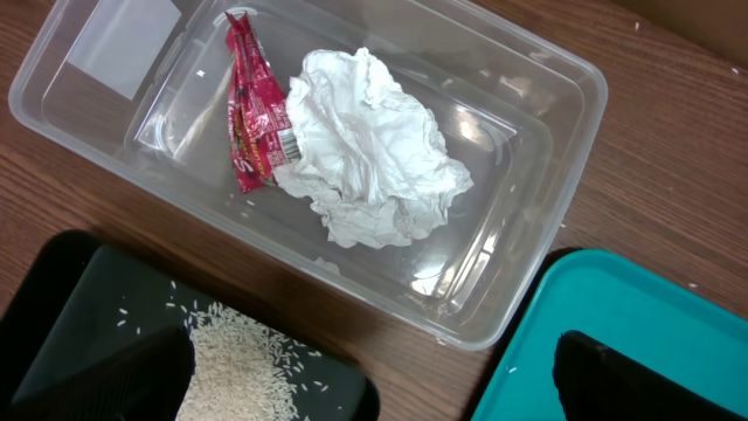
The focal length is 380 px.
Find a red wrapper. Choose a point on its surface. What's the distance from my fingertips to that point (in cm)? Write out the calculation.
Where the fingertips would meet: pixel (370, 346), depth ~ 9.5 cm
Red wrapper: pixel (261, 133), depth ~ 29.9 cm
Forward = object depth - fingertip depth = 29.9 - 9.5 = 20.4 cm
Right of the fingertips ~ -8.8 cm
Down from the fingertips ~ -9.5 cm
Total distance = sqrt(forward**2 + right**2 + down**2) = sqrt(20.4**2 + (-8.8)**2 + (-9.5)**2) = 24.2 cm
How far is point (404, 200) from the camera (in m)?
0.299
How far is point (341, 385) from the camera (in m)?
0.305
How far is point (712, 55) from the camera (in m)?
0.341
